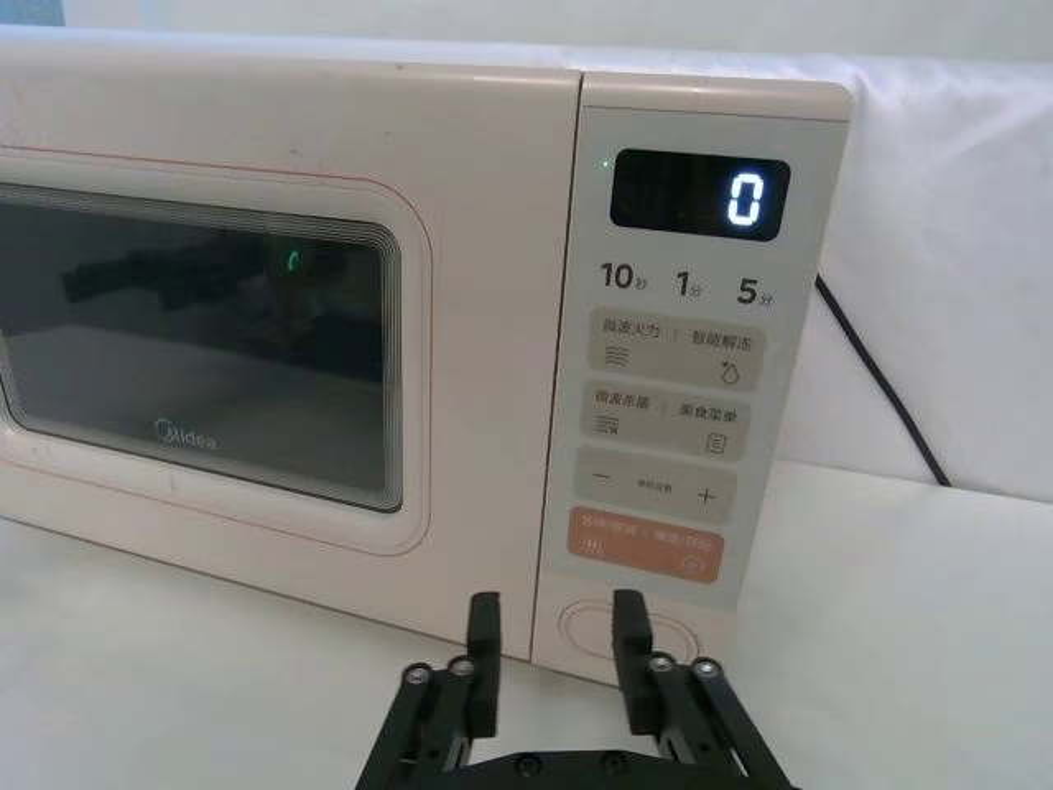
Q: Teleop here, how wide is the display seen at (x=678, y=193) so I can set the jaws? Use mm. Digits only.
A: 23
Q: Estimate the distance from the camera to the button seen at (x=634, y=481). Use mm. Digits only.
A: 241
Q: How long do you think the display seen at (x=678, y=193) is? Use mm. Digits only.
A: 52
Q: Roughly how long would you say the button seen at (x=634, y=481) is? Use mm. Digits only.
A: 58
